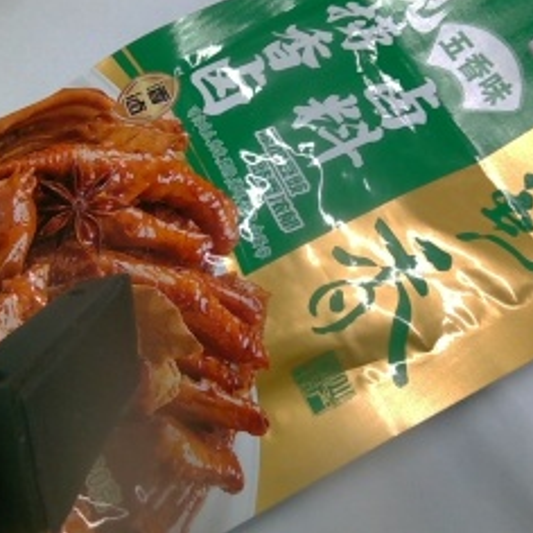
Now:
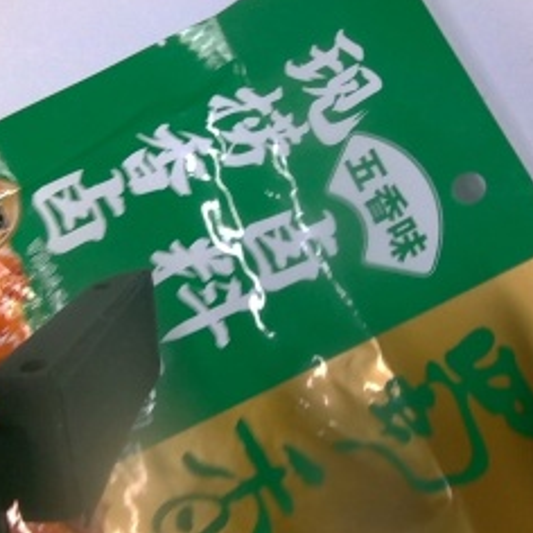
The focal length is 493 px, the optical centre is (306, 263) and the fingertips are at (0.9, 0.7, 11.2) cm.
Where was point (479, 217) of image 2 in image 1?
out of view
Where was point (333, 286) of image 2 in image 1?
[440, 125]
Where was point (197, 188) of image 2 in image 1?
[325, 63]
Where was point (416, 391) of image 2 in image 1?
[518, 197]
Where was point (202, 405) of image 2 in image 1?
[345, 210]
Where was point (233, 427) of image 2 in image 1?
[373, 226]
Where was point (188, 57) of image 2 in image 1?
out of view
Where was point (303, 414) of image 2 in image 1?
[430, 215]
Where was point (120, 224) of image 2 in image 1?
[264, 91]
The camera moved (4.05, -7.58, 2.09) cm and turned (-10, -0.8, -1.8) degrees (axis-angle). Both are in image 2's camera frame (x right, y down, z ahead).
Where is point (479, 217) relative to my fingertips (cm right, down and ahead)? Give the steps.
Same point in image 1: out of view, so can't triangulate
Estimated depth ≈ 12.2 cm
Right of the camera = (x - centre x) · depth / focal length = (479 - 306) · 12.2 / 493 = 4.3 cm
Down from the camera = (y - centre y) · depth / focal length = (217 - 263) · 12.2 / 493 = -1.1 cm
From the fingertips = (right, down, depth) - fingertips = (4.3, -1.1, 12.2) - (0.9, 0.7, 11.2) = (3.4, -1.8, 1.0) cm
Between the fingers? maybe
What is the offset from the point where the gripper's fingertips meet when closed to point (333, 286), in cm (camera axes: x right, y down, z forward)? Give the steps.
Same point in image 1: (440, 125)
Lens distortion: small
Without the rotation = (440, 125) rotated by (10, 0.8, 1.8) degrees = (463, 30)
Disparity in y = 30 - 286 = -256 px
Pixels from centre = 30 - 263 = -233 px
Depth = (focal length · move down - pixels from centre · move ahead) / disparity = (493 · (-7.58) - (-233) · 2.09) / (-256) = (-3736.94 - (-486.97)) / (-256) = -3249.97 / (-256) = 12.7 cm
Right of the camera = (x - centre x) · depth / focal length = (333 - 306) · 12.7 / 493 = 0.7 cm
Down from the camera = (y - centre y) · depth / focal length = (286 - 263) · 12.7 / 493 = 0.6 cm
From the fingertips = (right, down, depth) - fingertips = (0.7, 0.6, 12.7) - (0.9, 0.7, 11.2) = (-0.2, -0.1, 1.5) cm
Between the fingers? maybe
